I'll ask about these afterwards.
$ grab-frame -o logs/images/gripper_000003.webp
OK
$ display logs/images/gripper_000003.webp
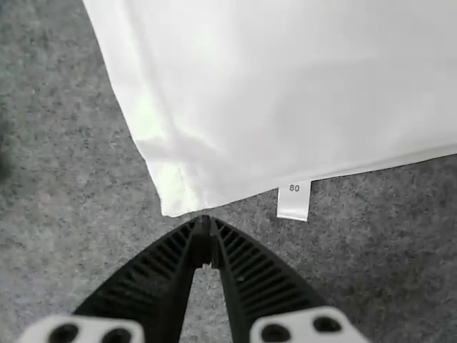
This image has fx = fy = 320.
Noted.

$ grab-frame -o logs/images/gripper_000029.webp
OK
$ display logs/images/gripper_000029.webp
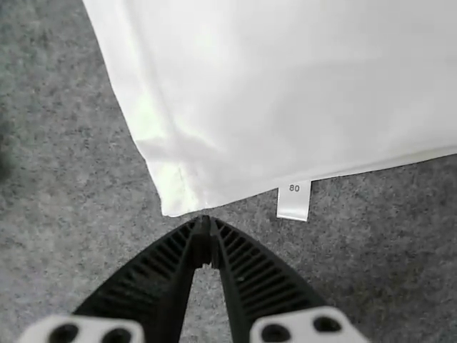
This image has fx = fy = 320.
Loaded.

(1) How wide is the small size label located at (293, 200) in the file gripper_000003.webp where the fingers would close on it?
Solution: 0.6 in.
